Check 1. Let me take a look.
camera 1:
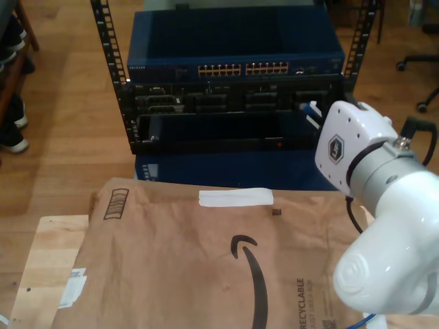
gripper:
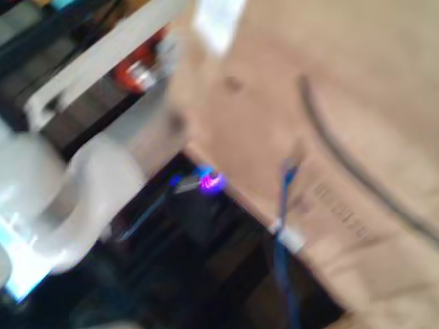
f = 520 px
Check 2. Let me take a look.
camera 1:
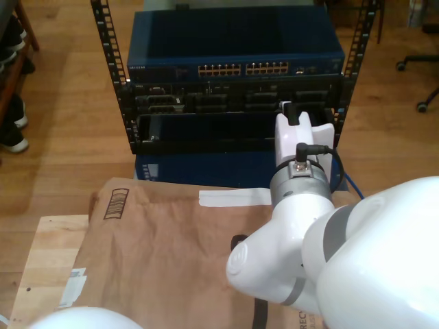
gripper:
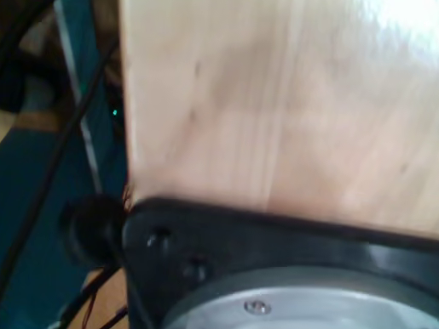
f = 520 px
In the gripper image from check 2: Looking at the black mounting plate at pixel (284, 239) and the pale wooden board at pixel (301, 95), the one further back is the black mounting plate.
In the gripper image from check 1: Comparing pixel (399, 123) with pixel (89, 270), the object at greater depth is pixel (89, 270).
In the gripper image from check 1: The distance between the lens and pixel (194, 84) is 606 millimetres.
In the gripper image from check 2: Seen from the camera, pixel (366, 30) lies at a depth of 122 millimetres.
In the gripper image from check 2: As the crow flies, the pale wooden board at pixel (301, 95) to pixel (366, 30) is 23 millimetres.
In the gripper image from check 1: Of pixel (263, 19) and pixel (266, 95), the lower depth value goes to pixel (263, 19).
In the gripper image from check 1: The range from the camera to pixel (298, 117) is 506 millimetres.
